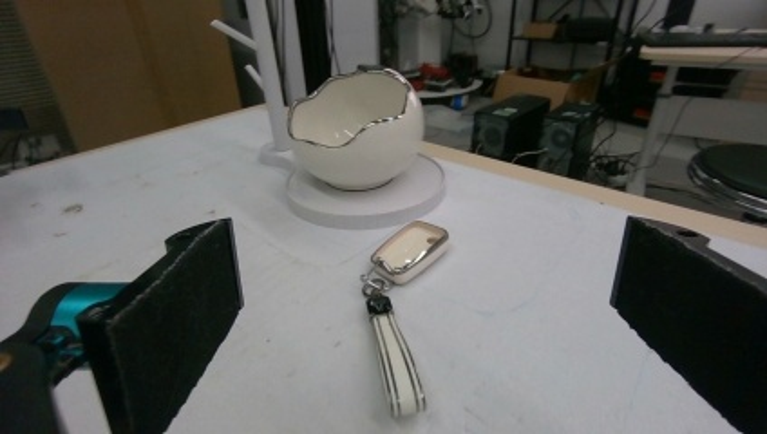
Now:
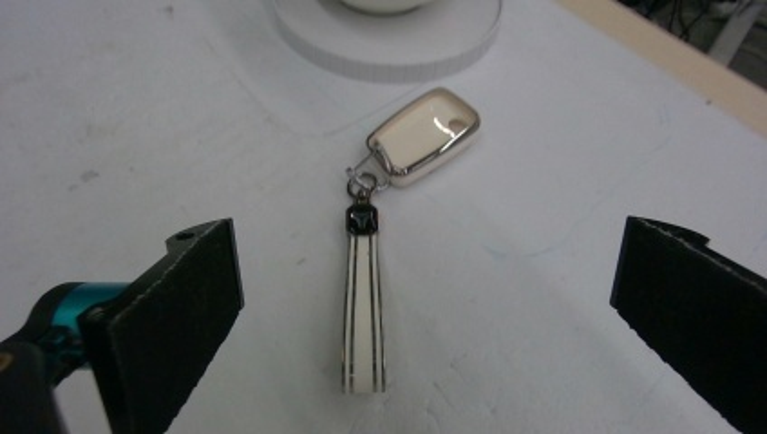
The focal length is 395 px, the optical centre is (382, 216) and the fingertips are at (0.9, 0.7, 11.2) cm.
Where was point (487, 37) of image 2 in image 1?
[439, 189]
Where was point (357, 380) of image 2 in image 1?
[402, 401]
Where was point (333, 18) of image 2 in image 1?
[331, 197]
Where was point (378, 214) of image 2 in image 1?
[391, 300]
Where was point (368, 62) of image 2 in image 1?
[361, 215]
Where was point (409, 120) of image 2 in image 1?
[398, 242]
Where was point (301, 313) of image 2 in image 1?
[345, 379]
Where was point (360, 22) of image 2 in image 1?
[350, 196]
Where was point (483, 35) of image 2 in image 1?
[437, 189]
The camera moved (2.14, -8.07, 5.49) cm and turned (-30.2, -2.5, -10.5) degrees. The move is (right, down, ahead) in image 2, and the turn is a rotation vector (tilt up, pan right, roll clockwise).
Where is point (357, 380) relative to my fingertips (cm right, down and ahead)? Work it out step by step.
In image 1: (402, 401)
Lens distortion: small
Corrected for the turn = (402, 401) rotated by (30.2, 2.5, 10.5) degrees = (404, 184)
Parallax in y = 184 - 380 = -196 px
Pixels from centre = 184 - 216 = -32 px
Depth = (focal length * move down - pixels from centre * move ahead) / parallax = (395 * (-8.07) - (-32) * 5.49) / (-196) = (-3187.65 - (-175.68)) / (-196) = -3011.97 / (-196) = 15.4 cm
Right of the camera = (x - centre x) * depth / focal length = (357 - 382) * 15.4 / 395 = -1.0 cm
Down from the camera = (y - centre y) * depth / focal length = (380 - 216) * 15.4 / 395 = 6.4 cm
From the fingertips = (right, down, depth) - fingertips = (-1.0, 6.4, 15.4) - (0.9, 0.7, 11.2) = (-1.9, 5.7, 4.2) cm
Between the fingers? no
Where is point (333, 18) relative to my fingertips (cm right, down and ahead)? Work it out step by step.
In image 1: (331, 197)
Lens distortion: small
Corrected for the turn = (331, 197) rotated by (30.2, 2.5, 10.5) degrees = (368, -48)
Parallax in y = -48 - 18 = -66 px
Pixels from centre = -48 - 216 = -264 px
Depth = (focal length * move down - pixels from centre * move ahead) / parallax = (395 * (-8.07) - (-264) * 5.49) / (-66) = (-3187.65 - (-1449.36)) / (-66) = -1738.29 / (-66) = 26.3 cm
Right of the camera = (x - centre x) * depth / focal length = (333 - 382) * 26.3 / 395 = -3.3 cm
Down from the camera = (y - centre y) * depth / focal length = (18 - 216) * 26.3 / 395 = -13.2 cm
From the fingertips = (right, down, depth) - fingertips = (-3.3, -13.2, 26.3) - (0.9, 0.7, 11.2) = (-4.2, -13.9, 15.1) cm
Between the fingers? no
